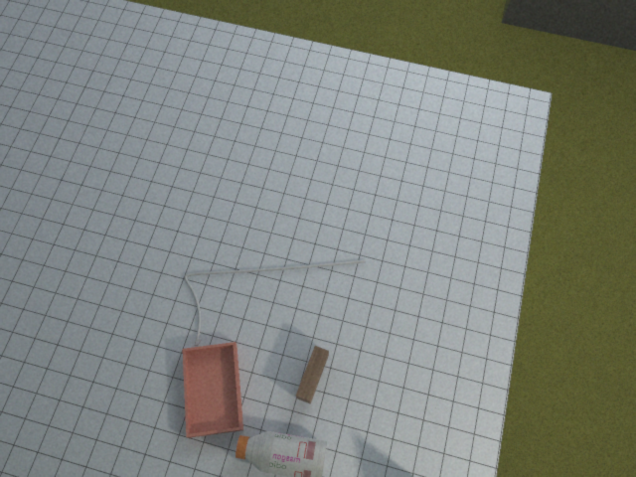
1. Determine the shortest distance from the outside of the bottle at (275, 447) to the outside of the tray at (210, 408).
0.9 cm
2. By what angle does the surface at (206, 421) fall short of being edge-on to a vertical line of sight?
90°
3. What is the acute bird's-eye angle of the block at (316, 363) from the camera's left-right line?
69°
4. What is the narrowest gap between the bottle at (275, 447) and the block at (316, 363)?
4.8 cm
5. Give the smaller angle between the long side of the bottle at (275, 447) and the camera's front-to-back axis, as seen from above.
81°
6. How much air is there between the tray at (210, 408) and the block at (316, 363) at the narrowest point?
8.0 cm
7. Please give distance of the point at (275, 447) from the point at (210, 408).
12.4 cm
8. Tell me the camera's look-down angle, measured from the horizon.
68°
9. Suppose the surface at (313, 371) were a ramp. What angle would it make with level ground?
1°
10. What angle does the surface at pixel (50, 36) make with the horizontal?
0°
